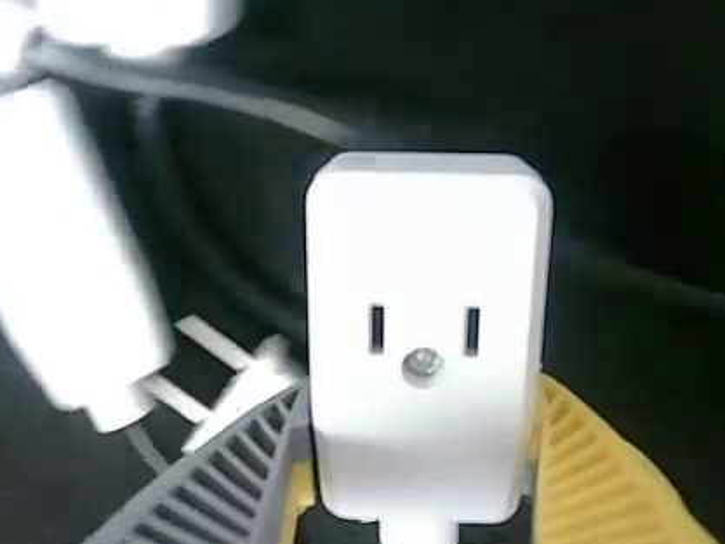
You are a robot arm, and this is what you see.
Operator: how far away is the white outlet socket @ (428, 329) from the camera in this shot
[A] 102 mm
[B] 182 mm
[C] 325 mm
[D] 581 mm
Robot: [A] 102 mm
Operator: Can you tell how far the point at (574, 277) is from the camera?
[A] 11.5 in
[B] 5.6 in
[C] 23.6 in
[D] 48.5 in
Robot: [B] 5.6 in
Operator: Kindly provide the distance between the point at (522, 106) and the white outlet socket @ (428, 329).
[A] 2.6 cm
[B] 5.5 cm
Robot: [B] 5.5 cm
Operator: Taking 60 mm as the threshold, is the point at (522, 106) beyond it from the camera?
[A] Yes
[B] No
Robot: [A] Yes
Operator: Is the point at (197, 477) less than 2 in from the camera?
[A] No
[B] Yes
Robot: [A] No
